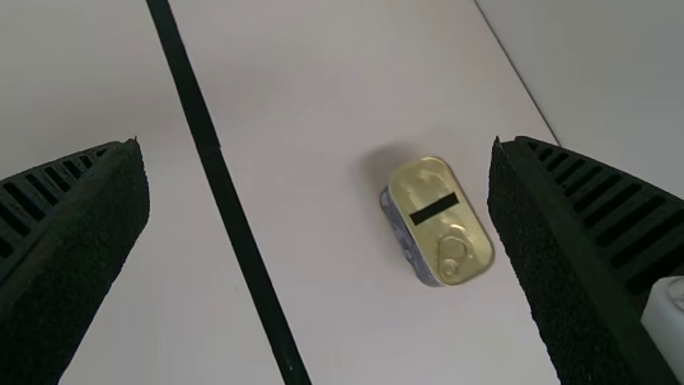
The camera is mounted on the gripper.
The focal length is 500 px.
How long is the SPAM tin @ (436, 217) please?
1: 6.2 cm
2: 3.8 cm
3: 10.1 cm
3
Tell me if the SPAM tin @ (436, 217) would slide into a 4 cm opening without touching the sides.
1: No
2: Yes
1
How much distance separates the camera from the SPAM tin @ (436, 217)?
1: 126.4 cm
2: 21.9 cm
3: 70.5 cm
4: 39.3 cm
4
